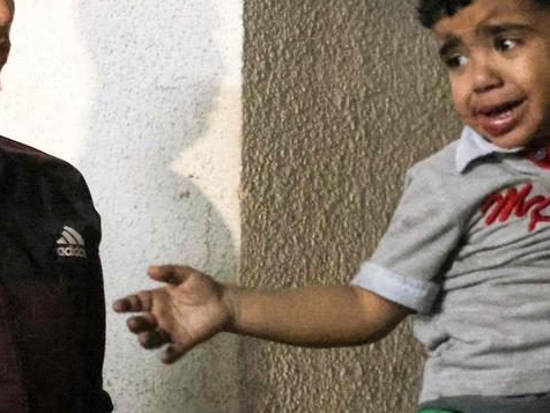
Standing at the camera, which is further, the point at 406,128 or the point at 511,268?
the point at 406,128

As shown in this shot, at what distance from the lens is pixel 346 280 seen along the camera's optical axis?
354cm

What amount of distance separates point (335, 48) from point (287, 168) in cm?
35

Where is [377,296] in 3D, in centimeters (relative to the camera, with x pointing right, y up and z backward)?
(16, -14, -247)

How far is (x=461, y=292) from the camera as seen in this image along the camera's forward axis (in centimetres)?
245

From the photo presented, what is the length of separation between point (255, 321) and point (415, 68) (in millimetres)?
1684

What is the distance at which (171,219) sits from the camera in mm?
3280

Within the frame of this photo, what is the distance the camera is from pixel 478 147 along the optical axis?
2479mm

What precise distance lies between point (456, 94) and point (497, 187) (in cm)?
19

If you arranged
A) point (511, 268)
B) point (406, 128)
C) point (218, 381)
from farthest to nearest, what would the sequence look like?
1. point (406, 128)
2. point (218, 381)
3. point (511, 268)

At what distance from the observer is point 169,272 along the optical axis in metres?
2.30

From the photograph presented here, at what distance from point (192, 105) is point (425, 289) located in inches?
38.2

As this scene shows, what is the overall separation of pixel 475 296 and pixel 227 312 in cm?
40

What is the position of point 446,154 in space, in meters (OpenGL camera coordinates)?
(0.29, 0.09, -2.56)

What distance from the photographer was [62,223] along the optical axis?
260cm

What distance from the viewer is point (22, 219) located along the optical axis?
8.35 feet

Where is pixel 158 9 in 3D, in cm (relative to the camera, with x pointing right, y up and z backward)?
(-24, 41, -327)

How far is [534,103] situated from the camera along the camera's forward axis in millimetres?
2462

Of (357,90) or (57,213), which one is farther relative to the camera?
(357,90)

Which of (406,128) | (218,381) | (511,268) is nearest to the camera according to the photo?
(511,268)

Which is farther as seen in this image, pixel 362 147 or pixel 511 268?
pixel 362 147

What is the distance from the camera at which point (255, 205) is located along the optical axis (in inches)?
128

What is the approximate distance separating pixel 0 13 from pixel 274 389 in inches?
44.8
